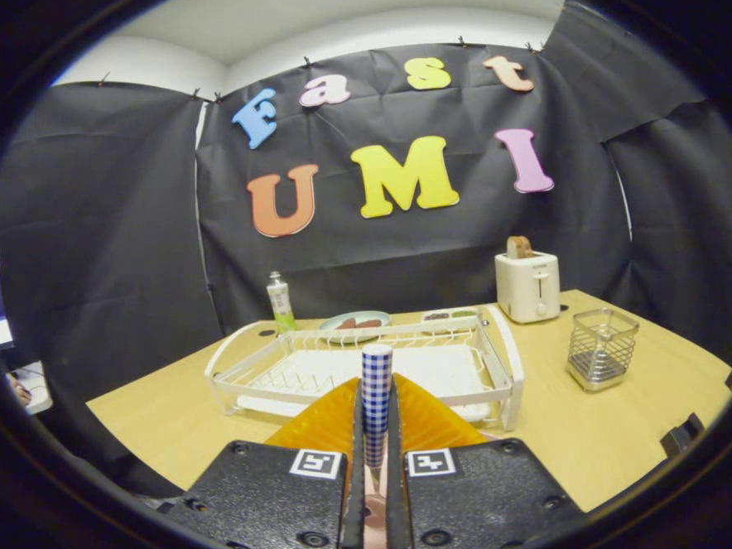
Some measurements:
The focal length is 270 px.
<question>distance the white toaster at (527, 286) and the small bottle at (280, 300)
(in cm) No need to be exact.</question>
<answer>My estimate is 62 cm.</answer>
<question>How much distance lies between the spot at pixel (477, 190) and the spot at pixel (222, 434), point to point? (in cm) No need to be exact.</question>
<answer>Roughly 98 cm in a straight line.</answer>
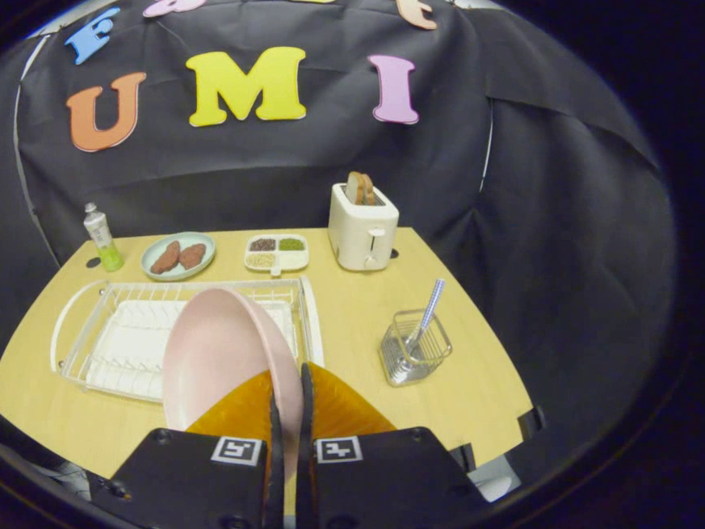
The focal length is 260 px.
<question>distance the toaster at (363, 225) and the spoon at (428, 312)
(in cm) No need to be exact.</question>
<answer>My estimate is 25 cm.</answer>
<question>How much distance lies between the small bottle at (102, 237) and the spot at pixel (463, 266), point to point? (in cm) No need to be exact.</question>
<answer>Roughly 127 cm in a straight line.</answer>
